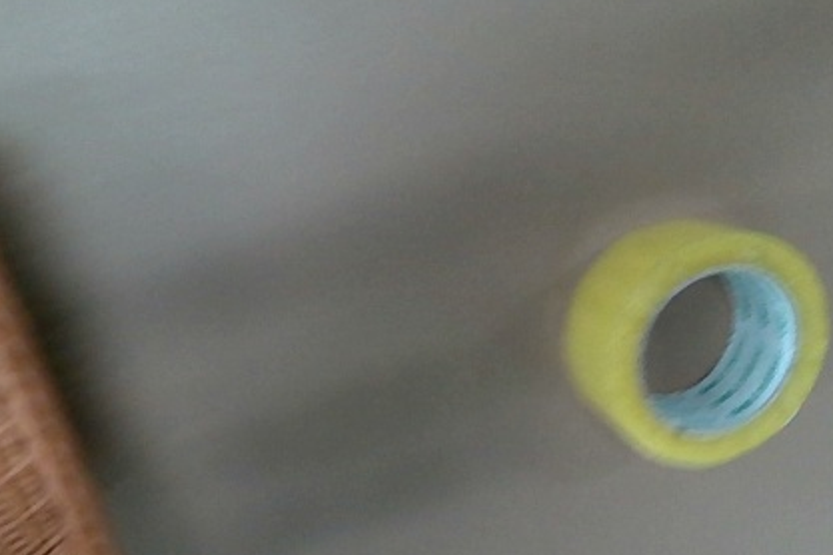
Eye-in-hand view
Operator: Holding the camera still, in which sideways direction must the tape be moved to be centred in the image?
a) left
b) right
Robot: a) left
Operator: Considering the gripper fingers open to 70 mm, is the tape narrow enough to fit between them?
a) Yes
b) No
Robot: b) No
